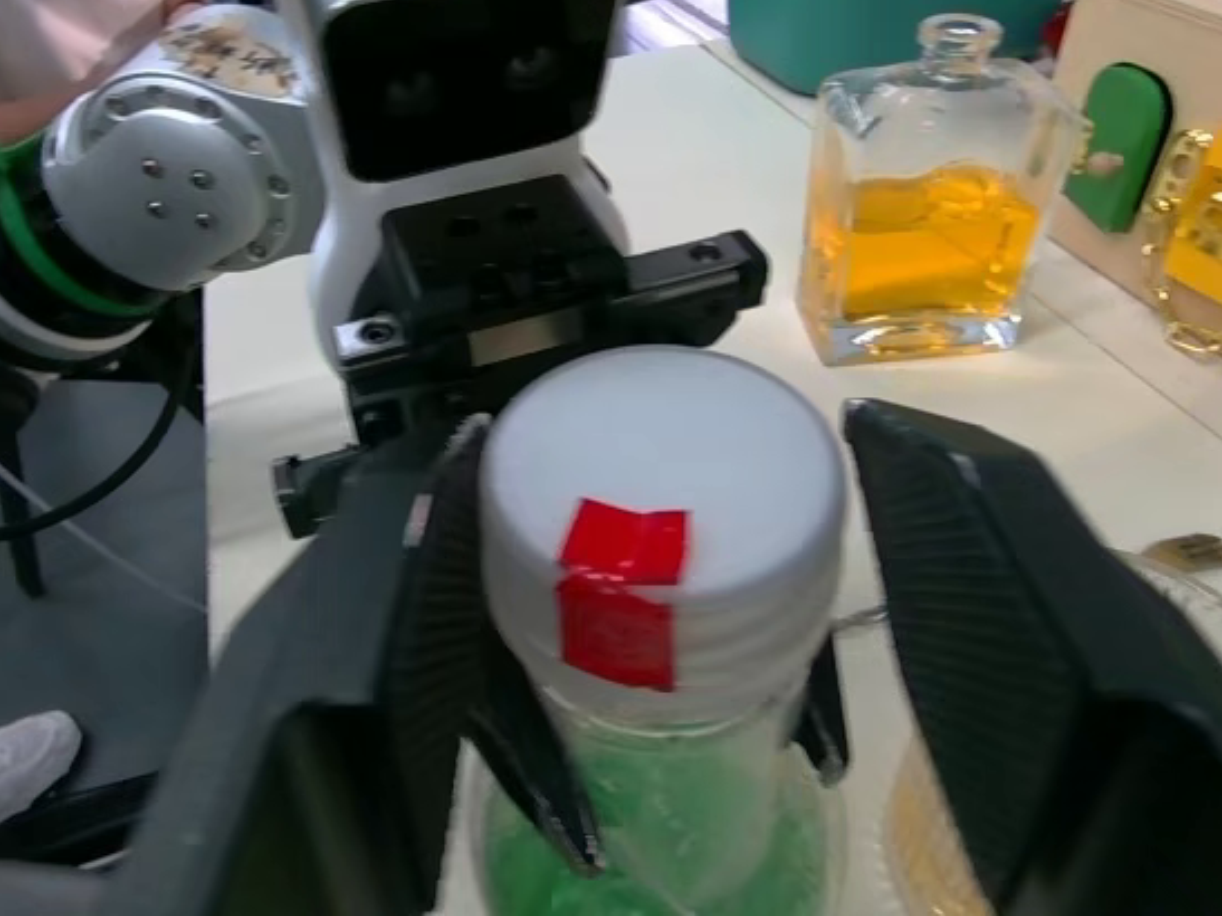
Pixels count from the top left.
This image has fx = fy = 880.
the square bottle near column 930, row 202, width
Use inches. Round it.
about 4 in

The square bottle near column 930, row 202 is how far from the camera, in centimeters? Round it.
about 35 cm

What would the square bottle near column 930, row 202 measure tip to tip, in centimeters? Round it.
about 14 cm

